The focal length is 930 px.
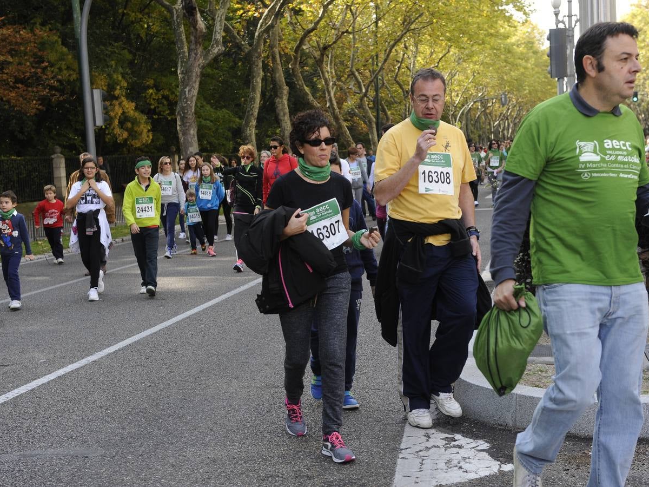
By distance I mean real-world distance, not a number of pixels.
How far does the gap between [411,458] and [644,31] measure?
7087cm

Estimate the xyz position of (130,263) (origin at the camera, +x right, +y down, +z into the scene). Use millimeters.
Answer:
(-3289, 343, 15691)

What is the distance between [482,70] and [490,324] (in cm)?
6442

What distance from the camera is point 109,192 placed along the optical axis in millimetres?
11478

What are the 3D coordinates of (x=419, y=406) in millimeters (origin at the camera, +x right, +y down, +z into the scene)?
(528, 902, 5127)

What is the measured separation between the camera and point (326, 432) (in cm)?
469

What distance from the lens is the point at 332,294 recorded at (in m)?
4.80

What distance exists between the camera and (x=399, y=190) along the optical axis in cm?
499

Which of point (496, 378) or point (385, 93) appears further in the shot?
point (385, 93)

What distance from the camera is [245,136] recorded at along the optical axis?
3223cm

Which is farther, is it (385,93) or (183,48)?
(385,93)

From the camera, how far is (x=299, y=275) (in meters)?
4.72

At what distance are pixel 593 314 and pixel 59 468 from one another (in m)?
2.80

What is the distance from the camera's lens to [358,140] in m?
65.4

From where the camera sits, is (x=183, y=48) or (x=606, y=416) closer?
(x=606, y=416)

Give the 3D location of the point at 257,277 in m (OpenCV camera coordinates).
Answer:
(-0.92, 0.46, 12.68)

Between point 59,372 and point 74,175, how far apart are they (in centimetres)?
495

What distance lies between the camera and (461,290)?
5.09 metres

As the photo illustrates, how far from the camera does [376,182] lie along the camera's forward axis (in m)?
5.13

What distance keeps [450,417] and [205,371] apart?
7.50 ft

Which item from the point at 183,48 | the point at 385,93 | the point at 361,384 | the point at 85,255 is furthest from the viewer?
the point at 385,93

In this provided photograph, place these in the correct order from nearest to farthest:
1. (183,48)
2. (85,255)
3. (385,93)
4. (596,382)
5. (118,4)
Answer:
(596,382) < (85,255) < (183,48) < (118,4) < (385,93)

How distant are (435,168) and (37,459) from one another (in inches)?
103
